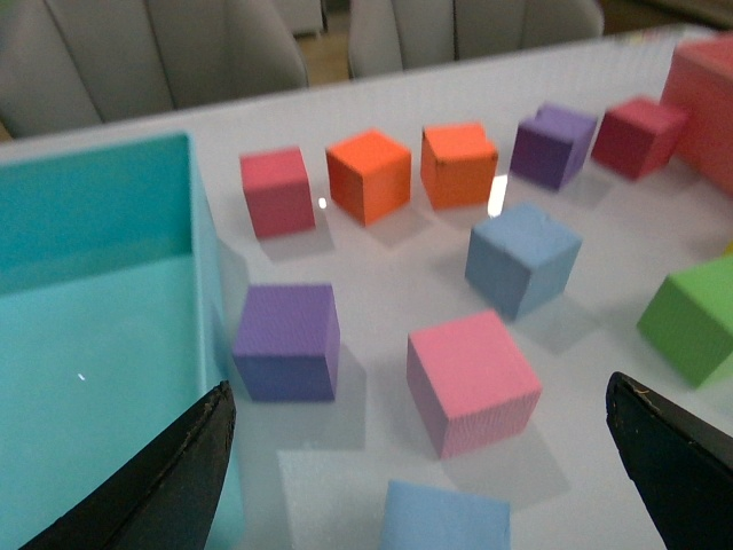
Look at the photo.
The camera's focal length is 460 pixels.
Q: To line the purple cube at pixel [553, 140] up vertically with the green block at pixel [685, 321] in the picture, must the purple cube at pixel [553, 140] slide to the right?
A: yes
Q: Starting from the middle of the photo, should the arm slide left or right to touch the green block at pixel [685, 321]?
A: right
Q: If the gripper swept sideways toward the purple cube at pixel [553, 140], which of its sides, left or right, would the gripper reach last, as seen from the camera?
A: right
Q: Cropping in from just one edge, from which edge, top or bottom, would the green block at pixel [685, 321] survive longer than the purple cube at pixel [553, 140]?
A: top
